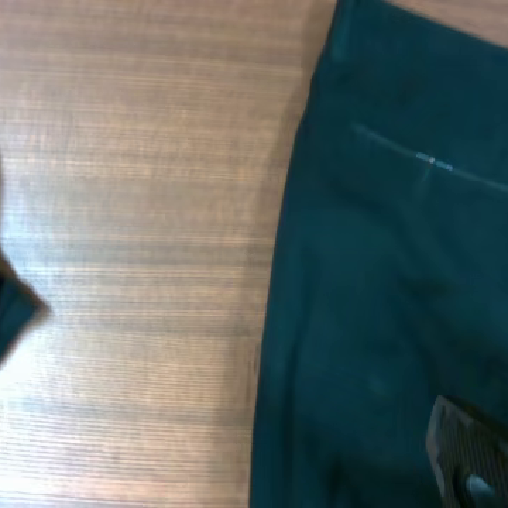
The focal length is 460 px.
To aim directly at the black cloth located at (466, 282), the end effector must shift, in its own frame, down.
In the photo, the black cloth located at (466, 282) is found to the right of the gripper.
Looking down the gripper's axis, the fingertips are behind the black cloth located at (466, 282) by 7.4 in.
